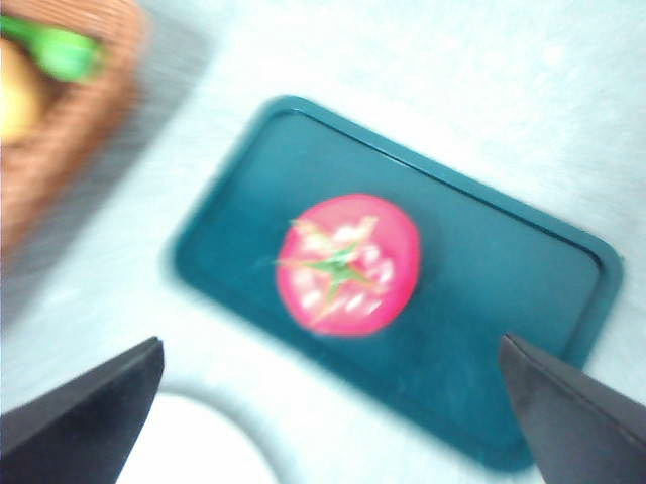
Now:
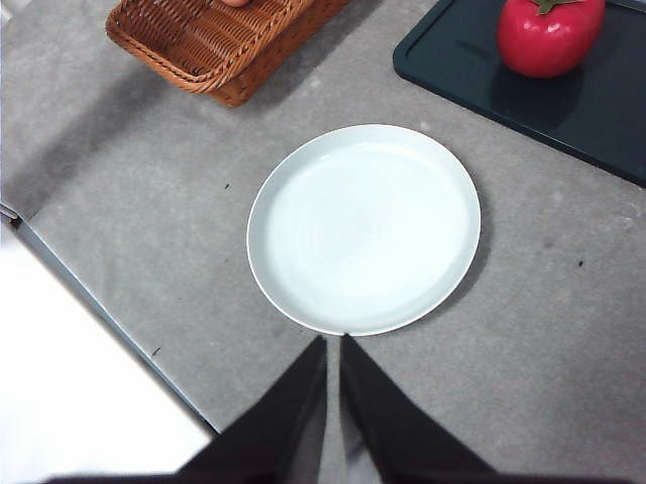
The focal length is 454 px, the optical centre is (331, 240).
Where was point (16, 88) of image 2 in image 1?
out of view
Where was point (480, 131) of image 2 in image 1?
[287, 384]
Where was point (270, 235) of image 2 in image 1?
out of view
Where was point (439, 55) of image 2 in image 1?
[228, 256]
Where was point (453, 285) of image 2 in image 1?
out of view
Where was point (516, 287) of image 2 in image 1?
out of view
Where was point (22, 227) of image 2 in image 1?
out of view
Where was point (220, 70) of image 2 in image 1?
out of view
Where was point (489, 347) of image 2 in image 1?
out of view
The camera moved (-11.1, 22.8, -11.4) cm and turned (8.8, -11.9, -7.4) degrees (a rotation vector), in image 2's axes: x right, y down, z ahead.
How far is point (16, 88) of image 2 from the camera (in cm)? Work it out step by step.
Same point in image 1: out of view, so can't triangulate
Estimated depth ≈ 57.7 cm
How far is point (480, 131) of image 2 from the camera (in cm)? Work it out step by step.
Same point in image 1: (287, 384)
Lens distortion: small
With the camera's turn undone = (287, 384) rotated by (-8.8, 11.9, 7.4) degrees = (358, 464)
Shift in y = 464 - 131 = 333 px
Pixels from centre = 464 - 240 = 224 px
Depth = (focal length × move down - pixels from centre × move ahead) / shift = (454 × 22.8 - 224 × (-11.4)) / 333 = (10351.2 - (-2553.6)) / 333 = 12904.8 / 333 = 38.8 cm
